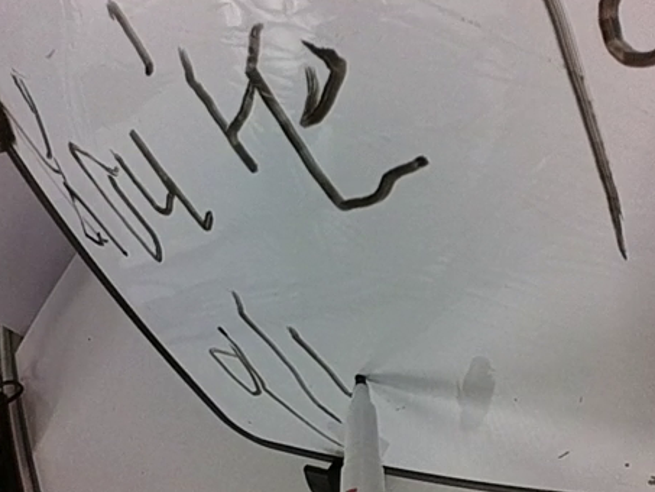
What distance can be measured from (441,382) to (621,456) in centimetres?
5.5

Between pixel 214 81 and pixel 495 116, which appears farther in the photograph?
pixel 214 81

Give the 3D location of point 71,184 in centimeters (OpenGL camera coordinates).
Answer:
(-8.2, 2.0, -14.5)

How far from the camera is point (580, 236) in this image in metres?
0.078

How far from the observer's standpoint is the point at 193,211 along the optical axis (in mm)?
124

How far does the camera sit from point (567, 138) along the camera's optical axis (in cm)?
6.8

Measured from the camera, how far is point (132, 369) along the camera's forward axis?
0.346m

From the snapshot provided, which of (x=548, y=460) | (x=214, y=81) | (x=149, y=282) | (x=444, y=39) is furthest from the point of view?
(x=149, y=282)

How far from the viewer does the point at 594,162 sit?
0.068m

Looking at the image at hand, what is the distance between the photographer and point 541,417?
0.114 metres

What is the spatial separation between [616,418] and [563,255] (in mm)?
53

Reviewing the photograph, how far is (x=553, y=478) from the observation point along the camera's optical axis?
0.430 ft

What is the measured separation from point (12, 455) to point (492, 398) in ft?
1.511

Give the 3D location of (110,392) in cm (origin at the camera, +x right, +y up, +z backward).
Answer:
(-16.9, -11.0, -34.9)

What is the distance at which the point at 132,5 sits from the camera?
0.290ft

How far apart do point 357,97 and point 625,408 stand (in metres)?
0.092

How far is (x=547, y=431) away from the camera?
0.117m

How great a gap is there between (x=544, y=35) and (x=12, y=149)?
0.165 m

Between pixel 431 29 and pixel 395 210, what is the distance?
0.120 ft

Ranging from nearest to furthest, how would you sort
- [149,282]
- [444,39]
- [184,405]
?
[444,39] → [149,282] → [184,405]

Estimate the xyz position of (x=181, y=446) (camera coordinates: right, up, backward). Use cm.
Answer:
(-9.1, -12.0, -27.8)

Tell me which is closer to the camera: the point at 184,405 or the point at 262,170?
the point at 262,170
